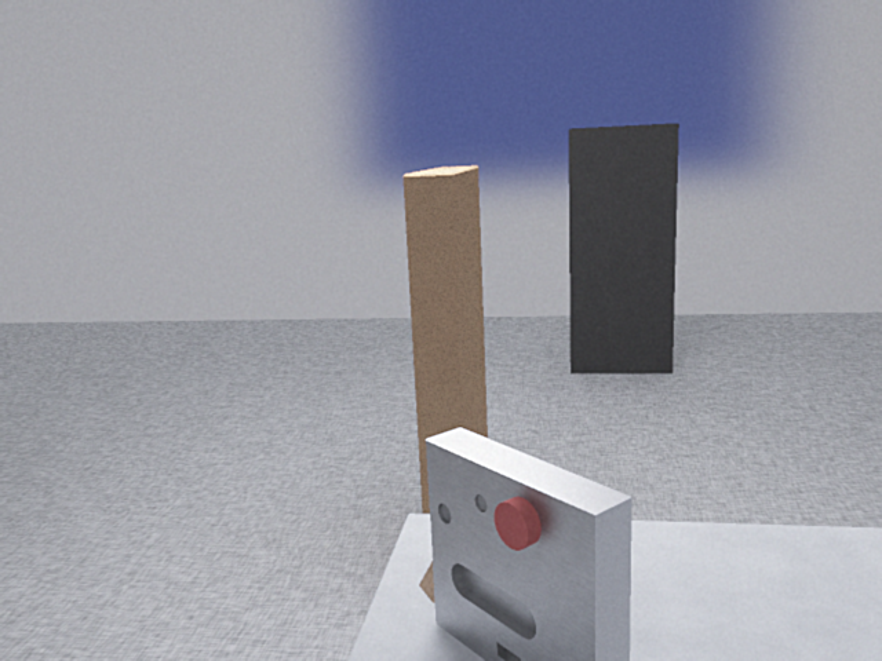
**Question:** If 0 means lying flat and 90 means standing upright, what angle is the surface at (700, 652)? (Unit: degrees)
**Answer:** 0

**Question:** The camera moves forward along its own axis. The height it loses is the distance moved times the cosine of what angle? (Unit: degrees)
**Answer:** 77

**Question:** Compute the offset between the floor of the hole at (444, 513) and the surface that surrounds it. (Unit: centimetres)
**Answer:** 0.5

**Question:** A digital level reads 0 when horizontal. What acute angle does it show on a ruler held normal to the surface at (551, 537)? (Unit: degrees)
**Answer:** 0

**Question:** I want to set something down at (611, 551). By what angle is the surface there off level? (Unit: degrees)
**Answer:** 90

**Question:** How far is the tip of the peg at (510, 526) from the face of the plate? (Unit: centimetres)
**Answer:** 1.5

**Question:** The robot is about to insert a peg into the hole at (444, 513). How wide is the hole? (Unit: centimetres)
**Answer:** 2.1

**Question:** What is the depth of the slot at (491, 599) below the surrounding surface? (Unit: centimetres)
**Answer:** 1.2

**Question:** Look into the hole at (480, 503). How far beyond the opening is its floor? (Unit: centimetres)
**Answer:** 0.4

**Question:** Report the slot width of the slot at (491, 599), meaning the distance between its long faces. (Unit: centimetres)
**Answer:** 3.5

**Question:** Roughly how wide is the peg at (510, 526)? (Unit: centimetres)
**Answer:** 4.2

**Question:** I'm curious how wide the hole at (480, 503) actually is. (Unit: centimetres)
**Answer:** 1.7

